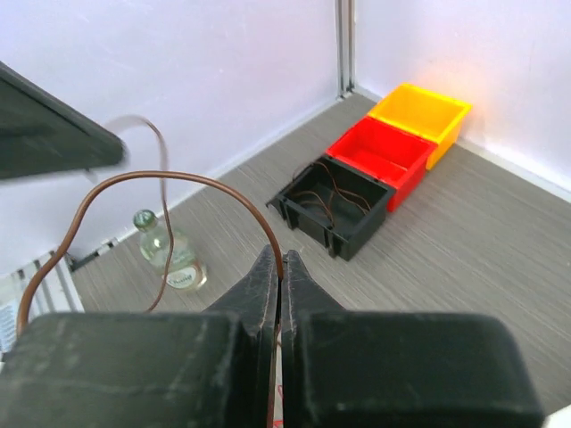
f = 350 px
Prompt: Depth reading at point column 528, row 113?
Response: 55.9 centimetres

Prompt: Depth reading at point column 139, row 406?
Response: 2.9 centimetres

Prompt: Depth reading at point column 122, row 229?
Response: 71.3 centimetres

Prompt: Depth reading at point column 508, row 77?
Response: 55.2 centimetres

Prompt: Depth reading at point column 293, row 102?
Response: 79.8 centimetres

Prompt: Depth reading at point column 256, row 124?
Response: 77.0 centimetres

